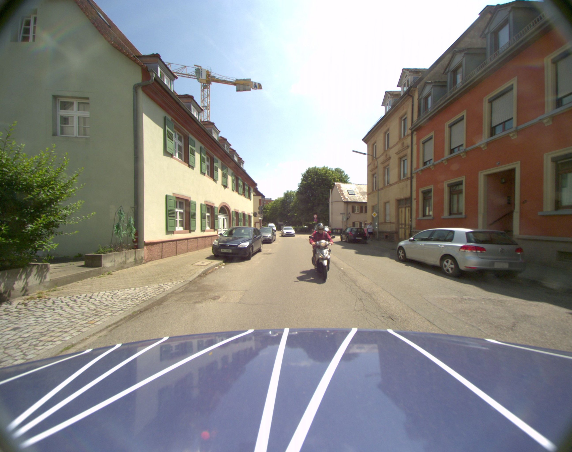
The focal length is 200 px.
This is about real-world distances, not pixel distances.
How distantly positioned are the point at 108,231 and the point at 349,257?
10052 mm

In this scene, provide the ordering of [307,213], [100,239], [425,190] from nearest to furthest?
[100,239], [425,190], [307,213]

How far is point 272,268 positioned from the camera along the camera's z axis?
7.93 m

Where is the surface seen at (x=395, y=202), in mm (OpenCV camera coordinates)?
(9131, -2198, 16939)

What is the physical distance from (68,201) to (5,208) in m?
1.00

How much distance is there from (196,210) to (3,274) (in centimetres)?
748

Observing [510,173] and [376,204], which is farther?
[376,204]

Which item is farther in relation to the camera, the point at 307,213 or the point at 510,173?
the point at 307,213

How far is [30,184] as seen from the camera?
4.01m

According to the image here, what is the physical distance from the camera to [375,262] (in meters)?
8.91

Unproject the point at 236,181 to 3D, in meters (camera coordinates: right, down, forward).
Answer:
(-4.94, -4.50, 19.42)

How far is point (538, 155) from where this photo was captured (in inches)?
280

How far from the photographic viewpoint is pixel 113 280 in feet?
19.0

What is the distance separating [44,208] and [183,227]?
6.32m

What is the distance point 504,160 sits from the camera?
27.0 feet

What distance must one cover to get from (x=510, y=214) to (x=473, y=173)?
2.38 m

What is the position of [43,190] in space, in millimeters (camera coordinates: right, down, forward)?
(-5047, -787, 4159)

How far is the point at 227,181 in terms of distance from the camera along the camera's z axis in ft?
54.6

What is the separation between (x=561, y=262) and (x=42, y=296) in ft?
47.4

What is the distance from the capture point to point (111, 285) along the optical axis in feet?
17.7

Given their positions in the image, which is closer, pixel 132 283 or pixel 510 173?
pixel 132 283

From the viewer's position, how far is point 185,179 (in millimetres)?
10271

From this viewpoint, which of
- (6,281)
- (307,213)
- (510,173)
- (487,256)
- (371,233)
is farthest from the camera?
(307,213)
